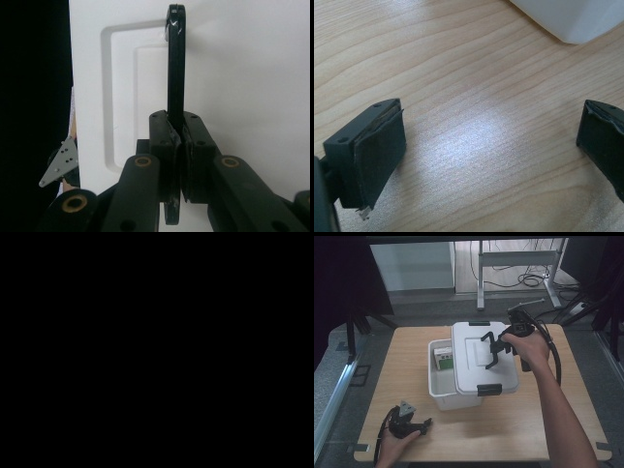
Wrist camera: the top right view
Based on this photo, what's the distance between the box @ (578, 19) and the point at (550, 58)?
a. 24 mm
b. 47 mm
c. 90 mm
a.

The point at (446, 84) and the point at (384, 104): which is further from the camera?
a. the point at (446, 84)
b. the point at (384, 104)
a.

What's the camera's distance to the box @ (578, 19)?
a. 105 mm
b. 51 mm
a.

